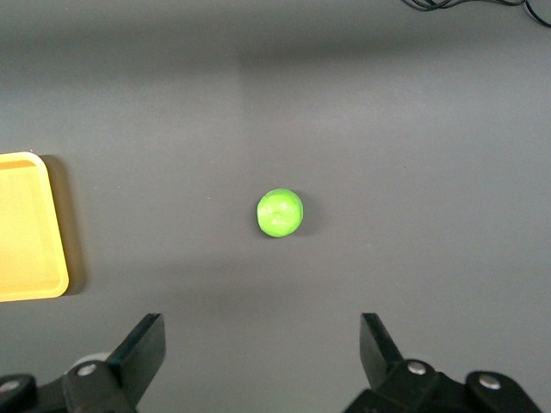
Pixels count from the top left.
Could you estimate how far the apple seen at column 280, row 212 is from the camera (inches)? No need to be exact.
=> 20
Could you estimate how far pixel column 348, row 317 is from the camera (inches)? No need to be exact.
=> 24
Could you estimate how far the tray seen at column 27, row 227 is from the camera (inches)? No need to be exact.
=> 24
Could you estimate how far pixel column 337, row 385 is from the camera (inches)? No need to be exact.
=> 25
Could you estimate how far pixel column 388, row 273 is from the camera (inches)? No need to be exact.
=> 23
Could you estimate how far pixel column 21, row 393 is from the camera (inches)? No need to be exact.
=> 4
